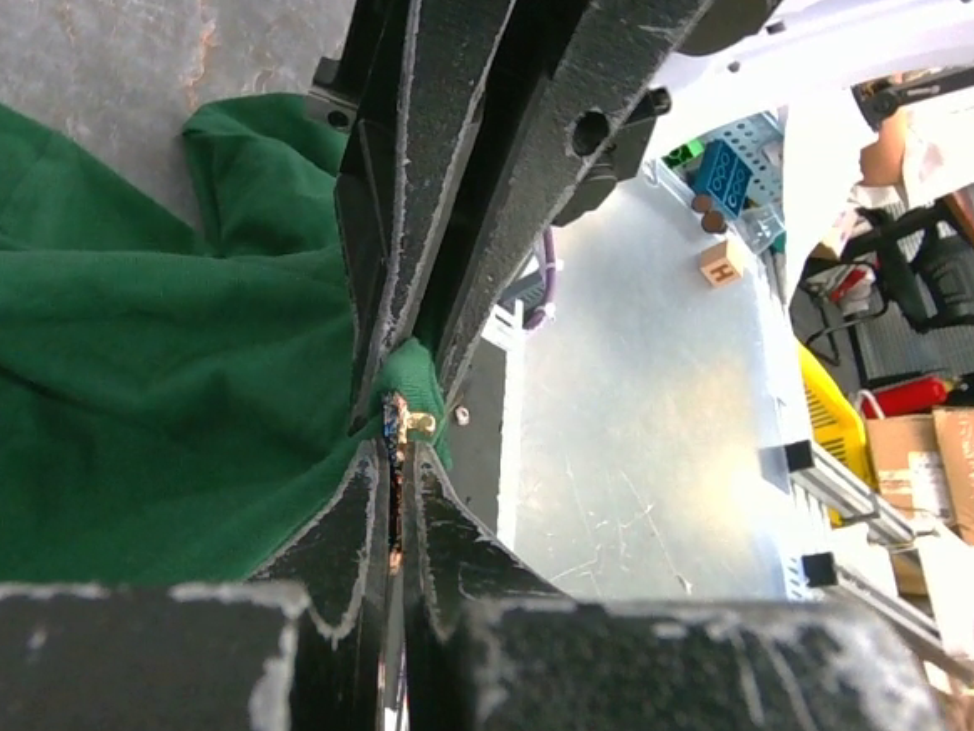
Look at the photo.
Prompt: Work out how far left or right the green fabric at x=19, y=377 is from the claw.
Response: left: 0.135 m

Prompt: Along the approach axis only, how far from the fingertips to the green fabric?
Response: 0.079 m

